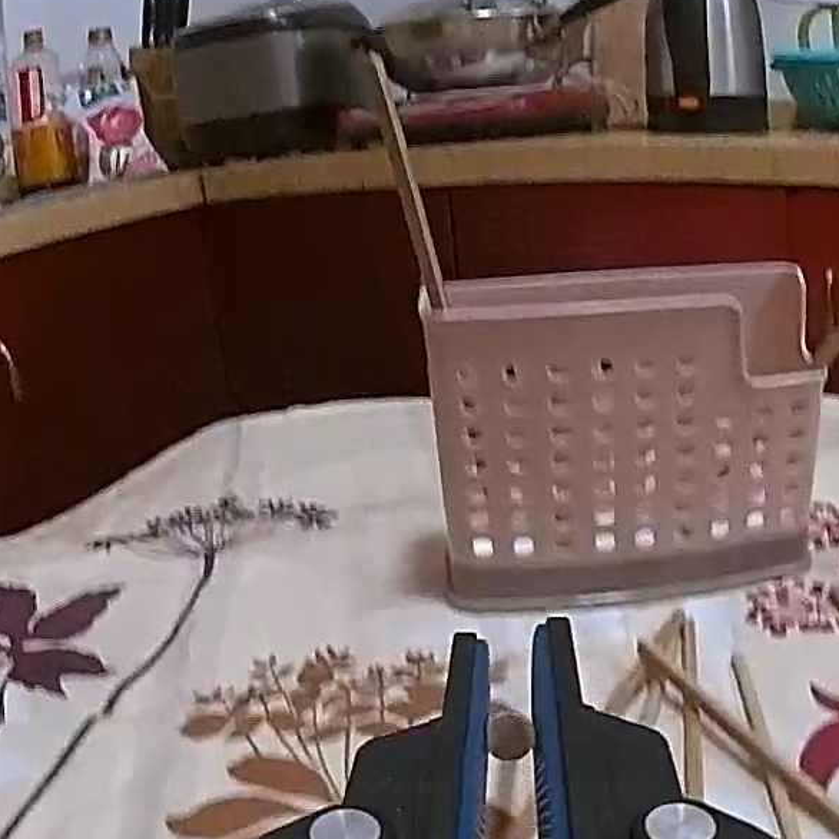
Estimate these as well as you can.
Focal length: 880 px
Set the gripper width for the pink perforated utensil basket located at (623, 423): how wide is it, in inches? 7.0in
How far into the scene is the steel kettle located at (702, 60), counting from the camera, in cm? 90.4cm
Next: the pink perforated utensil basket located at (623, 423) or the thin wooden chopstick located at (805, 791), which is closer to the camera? the thin wooden chopstick
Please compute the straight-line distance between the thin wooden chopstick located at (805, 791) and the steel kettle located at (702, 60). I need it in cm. 83.9cm
